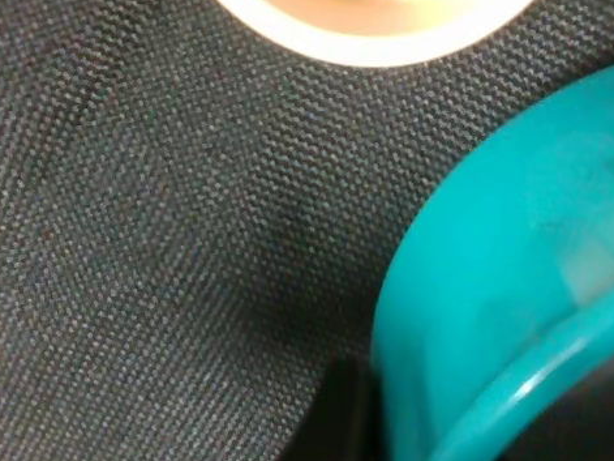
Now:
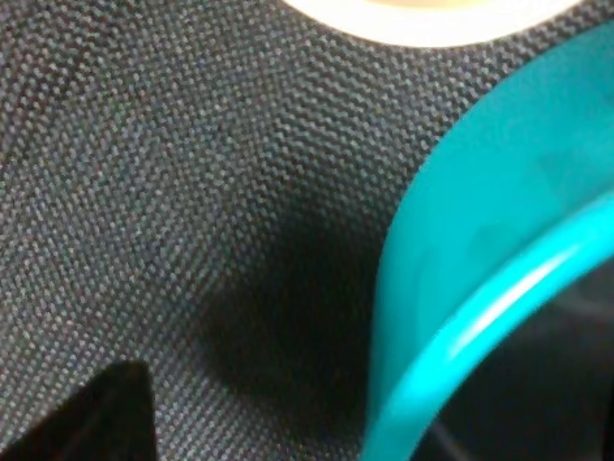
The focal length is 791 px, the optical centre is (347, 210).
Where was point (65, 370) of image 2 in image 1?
[81, 369]
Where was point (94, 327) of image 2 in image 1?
[106, 329]
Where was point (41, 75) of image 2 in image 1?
[57, 103]
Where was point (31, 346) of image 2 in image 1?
[50, 348]
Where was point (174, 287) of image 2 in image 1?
[177, 291]
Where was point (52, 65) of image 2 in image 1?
[67, 95]
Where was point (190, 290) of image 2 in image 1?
[192, 293]
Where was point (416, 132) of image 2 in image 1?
[388, 145]
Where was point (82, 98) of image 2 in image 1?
[94, 123]
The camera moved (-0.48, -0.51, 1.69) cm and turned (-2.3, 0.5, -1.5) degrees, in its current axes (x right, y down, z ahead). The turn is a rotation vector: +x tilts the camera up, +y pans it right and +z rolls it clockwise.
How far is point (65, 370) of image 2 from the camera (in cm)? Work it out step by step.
In image 1: (81, 369)
Lens distortion: small
With the camera's turn undone = (81, 369) rotated by (2.3, -0.5, 1.5) degrees = (72, 330)
Disparity in y = 330 − 370 = -40 px
Pixels from centre = 330 − 210 = 120 px
Depth = (focal length × move down − pixels from centre × move ahead) ÷ disparity = (791 × (-0.51) − 120 × 1.69) ÷ (-40) = (-403.41 − 202.8) ÷ (-40) = -606.21 ÷ (-40) = 15.2 cm
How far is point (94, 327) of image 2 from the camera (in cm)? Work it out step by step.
In image 1: (106, 329)
Lens distortion: small
With the camera's turn undone = (106, 329) rotated by (2.3, -0.5, 1.5) degrees = (97, 291)
Disparity in y = 291 − 327 = -36 px
Pixels from centre = 291 − 210 = 81 px
Depth = (focal length × move down − pixels from centre × move ahead) ÷ disparity = (791 × (-0.51) − 81 × 1.69) ÷ (-36) = (-403.41 − 136.89) ÷ (-36) = -540.3 ÷ (-36) = 15.0 cm
